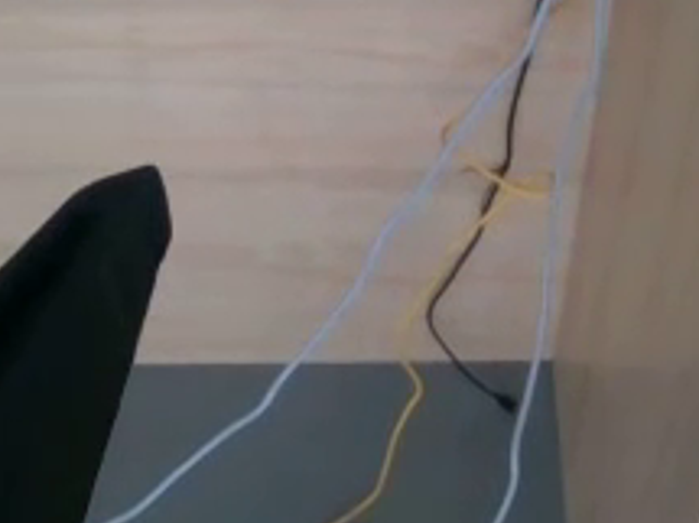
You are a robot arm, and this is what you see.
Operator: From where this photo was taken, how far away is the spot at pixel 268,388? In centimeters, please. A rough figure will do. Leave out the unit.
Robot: 130
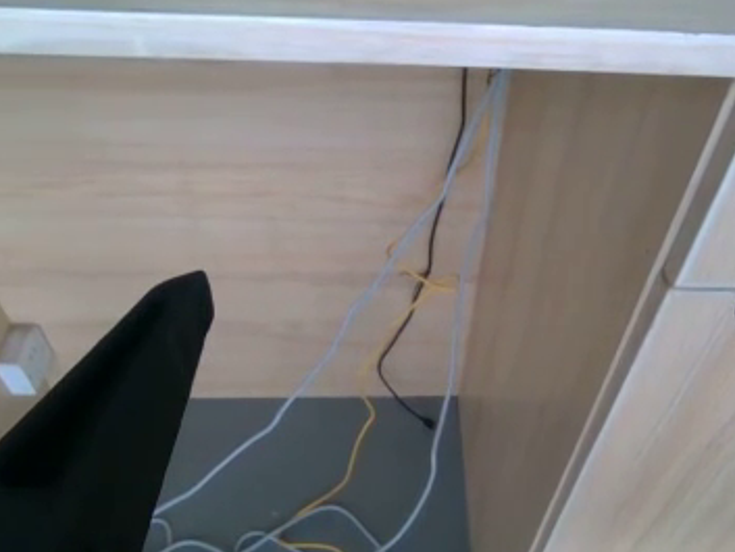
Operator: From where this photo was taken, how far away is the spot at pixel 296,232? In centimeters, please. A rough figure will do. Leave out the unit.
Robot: 103
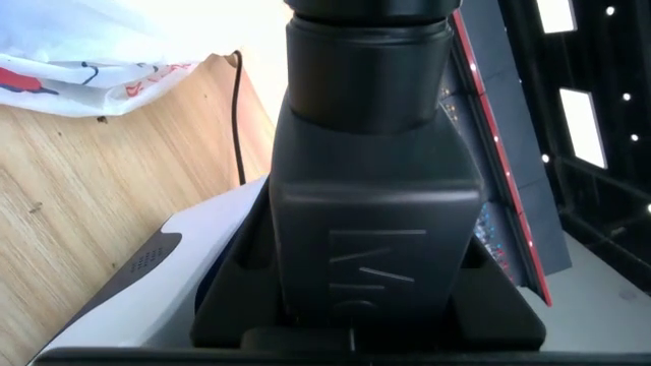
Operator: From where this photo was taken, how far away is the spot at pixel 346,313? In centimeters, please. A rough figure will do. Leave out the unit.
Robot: 7
